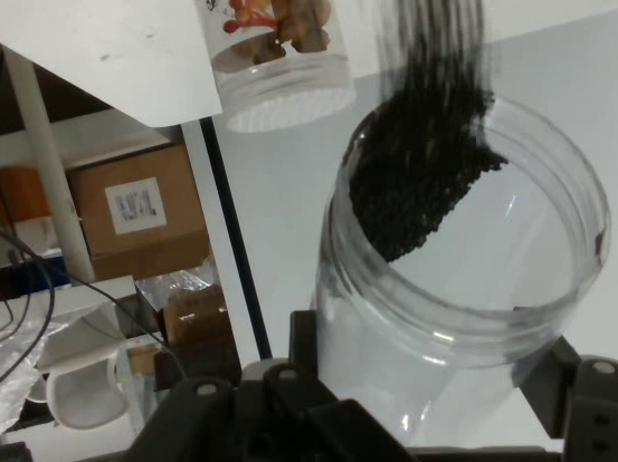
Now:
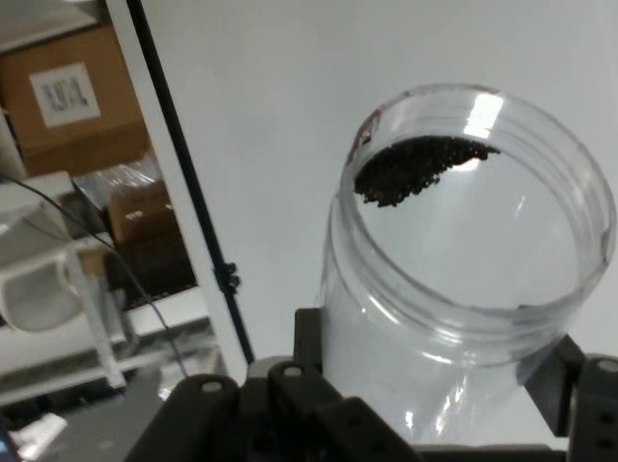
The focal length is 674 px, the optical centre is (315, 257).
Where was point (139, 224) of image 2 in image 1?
[191, 326]
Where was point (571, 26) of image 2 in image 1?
[616, 157]
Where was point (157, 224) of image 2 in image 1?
[209, 326]
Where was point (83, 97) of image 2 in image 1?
[152, 208]
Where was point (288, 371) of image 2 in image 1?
on the gripper
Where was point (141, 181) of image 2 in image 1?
[198, 285]
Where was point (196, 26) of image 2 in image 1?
[260, 148]
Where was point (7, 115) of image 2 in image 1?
[81, 222]
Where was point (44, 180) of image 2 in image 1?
[110, 282]
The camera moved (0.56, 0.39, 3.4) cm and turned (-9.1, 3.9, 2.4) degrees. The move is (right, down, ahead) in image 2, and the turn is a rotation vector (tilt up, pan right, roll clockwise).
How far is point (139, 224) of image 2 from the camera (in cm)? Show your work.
In image 1: (191, 326)
Lens distortion: small
Without the rotation = (191, 326) rotated by (9.1, -3.9, -2.4) degrees = (144, 225)
Parallax in x = 144 - 139 = 5 px, too small to triangulate
Estimated depth ≈ 160.2 cm
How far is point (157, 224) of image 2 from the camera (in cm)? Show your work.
In image 1: (209, 326)
Lens distortion: small
Without the rotation = (209, 326) rotated by (9.1, -3.9, -2.4) degrees = (163, 224)
Parallax in x = 163 - 157 = 6 px, too small to triangulate
Estimated depth ≈ 160.8 cm
